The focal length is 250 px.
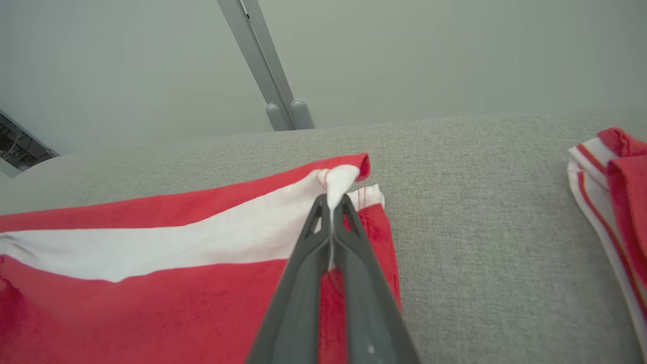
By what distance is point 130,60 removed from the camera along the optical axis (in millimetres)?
593

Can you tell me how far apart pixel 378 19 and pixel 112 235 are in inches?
19.08

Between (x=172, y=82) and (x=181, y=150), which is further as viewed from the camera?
(x=172, y=82)

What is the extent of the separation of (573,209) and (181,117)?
0.81 metres

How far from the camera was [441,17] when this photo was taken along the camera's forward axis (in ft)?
1.35

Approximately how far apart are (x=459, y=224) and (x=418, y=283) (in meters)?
0.05

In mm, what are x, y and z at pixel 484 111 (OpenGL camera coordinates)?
(340, 146, -517)

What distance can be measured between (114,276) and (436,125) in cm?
27.6

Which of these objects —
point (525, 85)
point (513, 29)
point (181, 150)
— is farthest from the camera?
point (525, 85)

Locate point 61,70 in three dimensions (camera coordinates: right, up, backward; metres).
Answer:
(-0.722, 0.308, -0.651)

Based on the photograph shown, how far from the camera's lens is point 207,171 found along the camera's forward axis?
10.11 inches

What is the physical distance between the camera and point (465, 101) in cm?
51.3

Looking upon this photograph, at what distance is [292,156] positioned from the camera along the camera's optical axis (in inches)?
9.52

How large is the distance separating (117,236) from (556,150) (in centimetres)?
32.3

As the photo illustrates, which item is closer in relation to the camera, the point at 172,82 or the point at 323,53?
the point at 323,53

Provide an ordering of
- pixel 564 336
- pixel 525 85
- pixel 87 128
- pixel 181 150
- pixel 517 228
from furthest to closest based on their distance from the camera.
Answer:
pixel 87 128
pixel 525 85
pixel 181 150
pixel 517 228
pixel 564 336

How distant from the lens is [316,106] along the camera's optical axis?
597mm

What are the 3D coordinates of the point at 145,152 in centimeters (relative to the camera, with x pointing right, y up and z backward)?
(-24.0, 3.9, -33.4)

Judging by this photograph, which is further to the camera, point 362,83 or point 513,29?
point 362,83

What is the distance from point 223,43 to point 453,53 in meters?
0.46

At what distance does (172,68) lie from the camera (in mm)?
590

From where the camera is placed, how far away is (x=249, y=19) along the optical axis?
478 millimetres

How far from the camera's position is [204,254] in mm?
158
